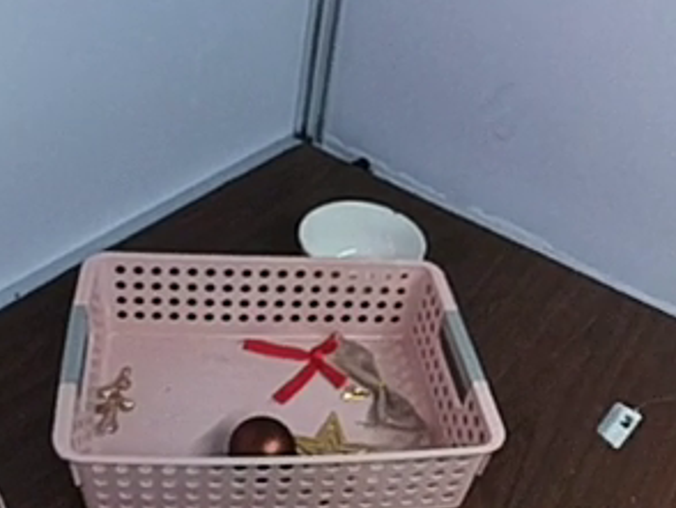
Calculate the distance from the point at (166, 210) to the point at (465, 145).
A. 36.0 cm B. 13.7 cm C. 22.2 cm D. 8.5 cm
A
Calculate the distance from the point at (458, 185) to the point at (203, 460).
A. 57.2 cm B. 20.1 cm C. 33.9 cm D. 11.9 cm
A
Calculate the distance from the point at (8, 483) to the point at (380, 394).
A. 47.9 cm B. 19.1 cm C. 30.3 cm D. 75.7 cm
C
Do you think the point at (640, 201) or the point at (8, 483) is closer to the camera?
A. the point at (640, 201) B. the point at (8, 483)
B
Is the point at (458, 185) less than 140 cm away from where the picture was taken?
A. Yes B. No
A
